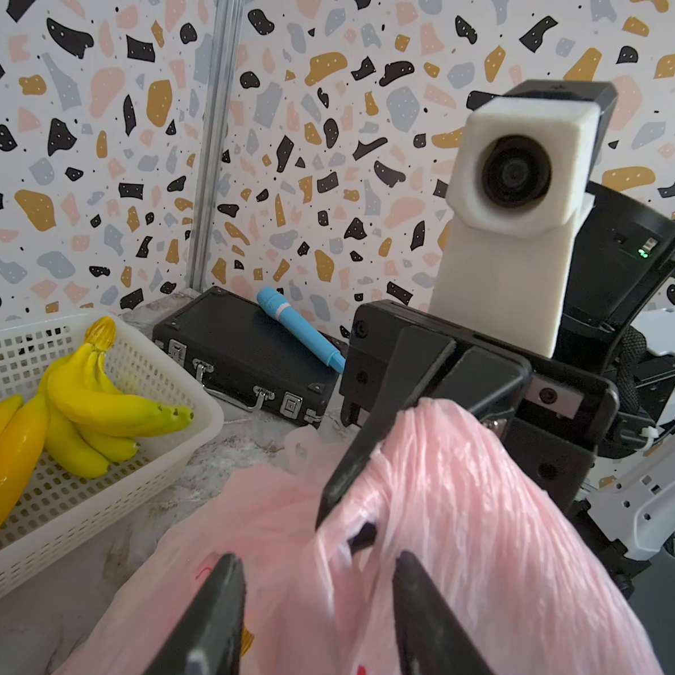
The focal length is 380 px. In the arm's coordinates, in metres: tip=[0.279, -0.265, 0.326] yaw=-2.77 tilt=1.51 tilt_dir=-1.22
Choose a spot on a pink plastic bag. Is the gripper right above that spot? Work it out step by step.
Pink plastic bag: at (449, 501)
Going straight down, the gripper lands at: (320, 572)
Gap right in the image ~ 0.026 m
Gap up in the image ~ 0.005 m
Image right, in the arm's axes = (cos(yaw), sin(yaw)) = (cos(-2.77), sin(-2.77)) = (-0.932, -0.363)
Image up, in the arm's axes = (-sin(yaw), cos(yaw)) = (0.363, -0.932)
Move = gap right * image right + gap up * image up = 0.026 * (-0.932, -0.363) + 0.005 * (0.363, -0.932) = (-0.022, -0.014) m
Goal = tip + move = (0.279, -0.265) + (-0.022, -0.014) = (0.257, -0.279) m
Distance to move = sqrt((-0.022)**2 + (-0.014)**2) = 0.026 m
Lined up (within 0.02 m)? 0.026 >= 0.02, so no
